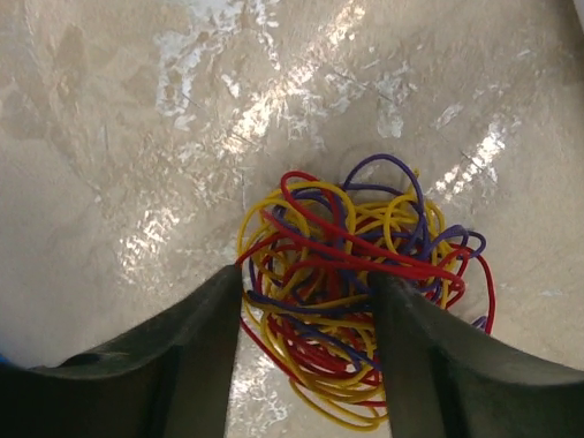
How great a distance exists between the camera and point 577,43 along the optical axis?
15.6 centimetres

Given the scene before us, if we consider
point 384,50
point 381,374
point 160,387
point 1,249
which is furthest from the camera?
point 1,249

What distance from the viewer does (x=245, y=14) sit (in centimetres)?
16.2

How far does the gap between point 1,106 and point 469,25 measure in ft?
0.58

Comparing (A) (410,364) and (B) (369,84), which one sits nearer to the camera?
(A) (410,364)

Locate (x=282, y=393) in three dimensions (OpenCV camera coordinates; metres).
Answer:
(-0.004, 0.075, 0.195)

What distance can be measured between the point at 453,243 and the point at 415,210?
21 millimetres

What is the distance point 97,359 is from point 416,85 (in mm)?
137

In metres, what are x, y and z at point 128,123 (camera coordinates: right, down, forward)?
(-0.062, -0.036, 0.174)

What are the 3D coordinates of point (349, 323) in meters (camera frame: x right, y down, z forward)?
(0.019, 0.034, 0.145)

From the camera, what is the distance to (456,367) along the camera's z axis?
2.57 inches

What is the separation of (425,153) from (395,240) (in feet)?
0.12

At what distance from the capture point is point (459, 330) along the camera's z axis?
0.09 m

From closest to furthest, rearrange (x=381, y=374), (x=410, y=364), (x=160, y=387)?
(x=160, y=387)
(x=410, y=364)
(x=381, y=374)

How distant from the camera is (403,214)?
16.5 cm

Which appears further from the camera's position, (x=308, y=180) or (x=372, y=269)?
(x=308, y=180)

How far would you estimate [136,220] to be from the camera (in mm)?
183

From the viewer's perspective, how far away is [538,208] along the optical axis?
0.558ft

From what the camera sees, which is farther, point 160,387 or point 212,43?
point 212,43

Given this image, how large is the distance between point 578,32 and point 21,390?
18.9cm

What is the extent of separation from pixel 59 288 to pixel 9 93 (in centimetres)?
7.9

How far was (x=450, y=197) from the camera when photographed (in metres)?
0.17

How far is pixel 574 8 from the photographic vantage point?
0.15 metres
